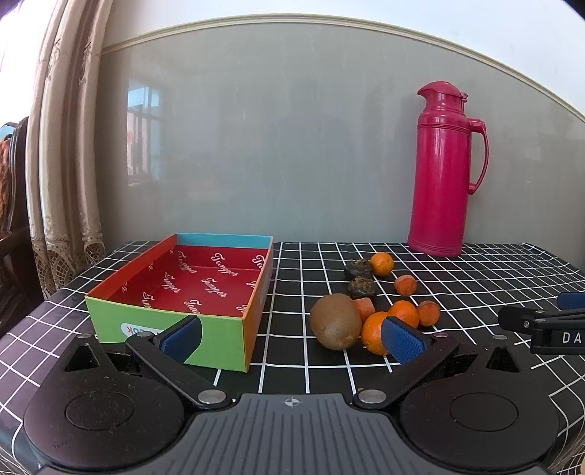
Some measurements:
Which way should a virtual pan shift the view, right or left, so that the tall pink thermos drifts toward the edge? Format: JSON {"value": "left"}
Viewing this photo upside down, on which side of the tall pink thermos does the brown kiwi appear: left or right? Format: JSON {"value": "right"}
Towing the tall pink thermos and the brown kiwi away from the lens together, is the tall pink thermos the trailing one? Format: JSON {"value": "no"}
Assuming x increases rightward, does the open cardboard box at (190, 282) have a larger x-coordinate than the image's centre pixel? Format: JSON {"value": "no"}
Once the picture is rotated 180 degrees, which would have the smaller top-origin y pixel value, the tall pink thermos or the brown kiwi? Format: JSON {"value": "the brown kiwi"}
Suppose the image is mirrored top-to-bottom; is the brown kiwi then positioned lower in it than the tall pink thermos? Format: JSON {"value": "no"}
